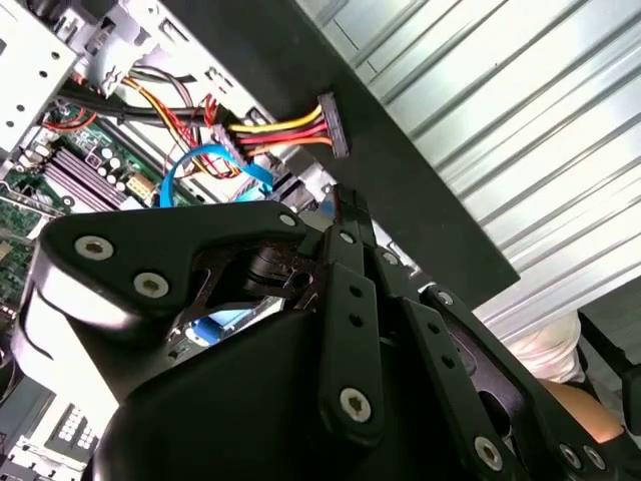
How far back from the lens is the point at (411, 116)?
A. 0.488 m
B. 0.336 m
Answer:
B
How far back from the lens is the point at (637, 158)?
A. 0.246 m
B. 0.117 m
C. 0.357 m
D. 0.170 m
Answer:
C
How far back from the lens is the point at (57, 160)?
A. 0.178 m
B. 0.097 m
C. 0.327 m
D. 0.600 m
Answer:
C
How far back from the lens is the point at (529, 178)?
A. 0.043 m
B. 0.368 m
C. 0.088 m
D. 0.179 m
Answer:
B
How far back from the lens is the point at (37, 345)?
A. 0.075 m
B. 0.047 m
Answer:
A
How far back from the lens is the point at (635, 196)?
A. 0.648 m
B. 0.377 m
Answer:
B
